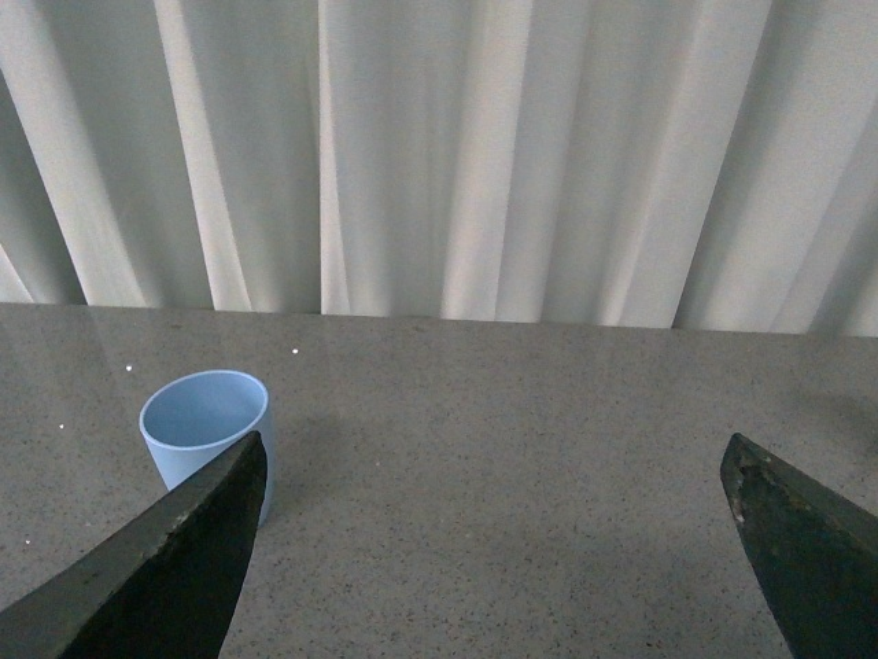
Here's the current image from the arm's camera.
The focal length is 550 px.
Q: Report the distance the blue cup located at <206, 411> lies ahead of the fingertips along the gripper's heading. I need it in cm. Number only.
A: 23.3
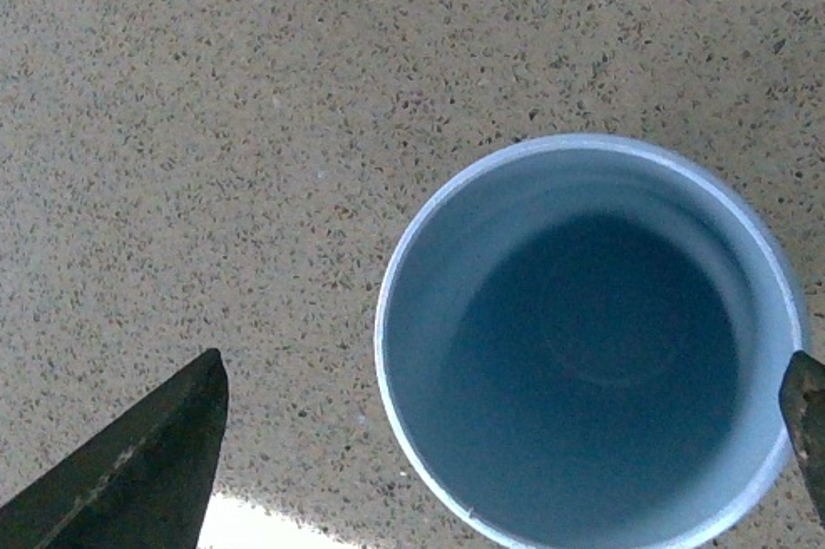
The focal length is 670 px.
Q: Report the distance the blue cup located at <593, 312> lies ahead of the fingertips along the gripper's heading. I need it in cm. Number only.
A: 10.0
